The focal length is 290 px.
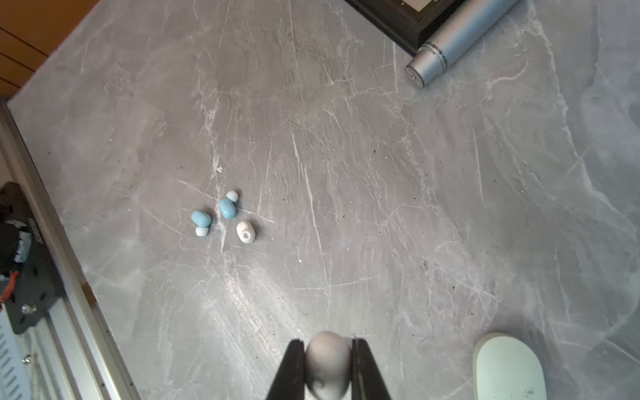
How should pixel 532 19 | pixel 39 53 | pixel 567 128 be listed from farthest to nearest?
pixel 39 53 > pixel 532 19 > pixel 567 128

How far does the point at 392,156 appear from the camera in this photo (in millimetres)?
273

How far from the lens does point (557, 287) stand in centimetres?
21.5

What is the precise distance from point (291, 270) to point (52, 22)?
592 mm

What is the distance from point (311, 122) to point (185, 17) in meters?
0.261

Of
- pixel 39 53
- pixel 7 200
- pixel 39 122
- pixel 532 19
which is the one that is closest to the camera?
pixel 532 19

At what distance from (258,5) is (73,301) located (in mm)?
402

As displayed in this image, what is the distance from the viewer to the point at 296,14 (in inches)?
13.60

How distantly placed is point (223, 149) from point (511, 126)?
0.290 m

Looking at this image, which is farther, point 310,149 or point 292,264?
point 310,149

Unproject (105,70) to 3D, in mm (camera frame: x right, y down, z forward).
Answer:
(-315, -179, 431)

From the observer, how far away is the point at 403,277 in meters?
0.248

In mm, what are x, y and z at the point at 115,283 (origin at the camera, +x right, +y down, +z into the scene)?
(-229, 88, 340)

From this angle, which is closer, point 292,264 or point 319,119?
point 292,264

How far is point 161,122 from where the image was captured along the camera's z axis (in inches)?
14.68

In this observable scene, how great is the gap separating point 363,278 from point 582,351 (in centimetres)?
16.0

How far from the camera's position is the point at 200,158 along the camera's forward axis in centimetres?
34.2

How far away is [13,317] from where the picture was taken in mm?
365

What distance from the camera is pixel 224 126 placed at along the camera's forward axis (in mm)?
341

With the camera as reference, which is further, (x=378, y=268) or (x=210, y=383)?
(x=210, y=383)

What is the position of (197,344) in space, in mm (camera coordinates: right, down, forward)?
(-118, 131, 293)

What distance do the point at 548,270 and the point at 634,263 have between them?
54mm

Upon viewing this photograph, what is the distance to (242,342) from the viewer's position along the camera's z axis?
279mm
